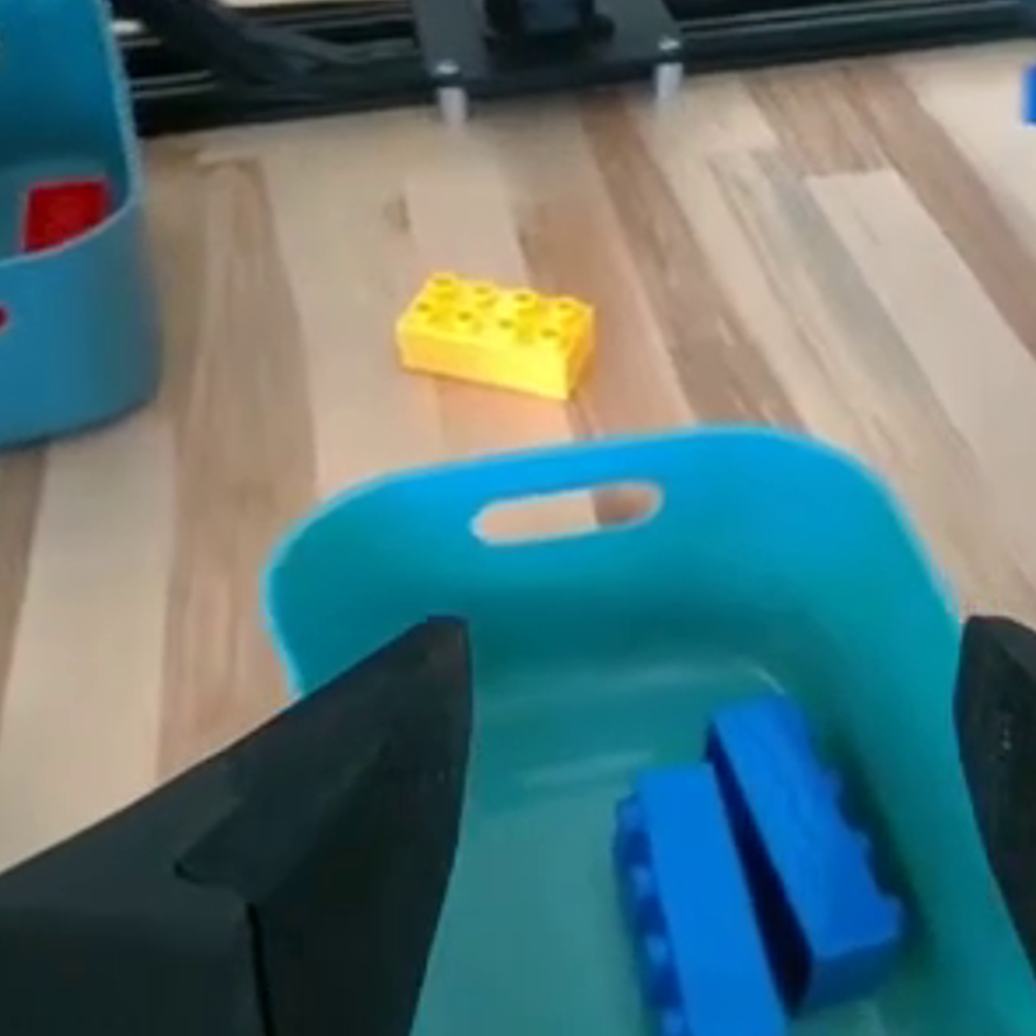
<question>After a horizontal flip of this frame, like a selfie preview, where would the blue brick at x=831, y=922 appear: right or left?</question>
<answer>Left.</answer>
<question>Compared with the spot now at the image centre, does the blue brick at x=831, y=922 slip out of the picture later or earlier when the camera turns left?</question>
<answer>Earlier.</answer>
